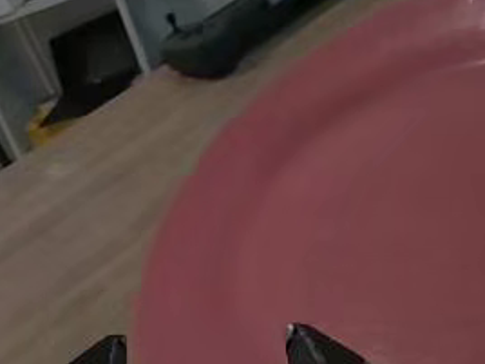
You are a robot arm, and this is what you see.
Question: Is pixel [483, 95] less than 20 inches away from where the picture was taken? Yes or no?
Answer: yes

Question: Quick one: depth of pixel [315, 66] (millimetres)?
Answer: 332 millimetres

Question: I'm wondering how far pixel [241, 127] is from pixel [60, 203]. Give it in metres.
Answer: 0.237 metres

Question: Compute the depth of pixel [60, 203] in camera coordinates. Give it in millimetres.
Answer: 527 millimetres

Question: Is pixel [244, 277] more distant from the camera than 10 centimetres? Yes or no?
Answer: yes

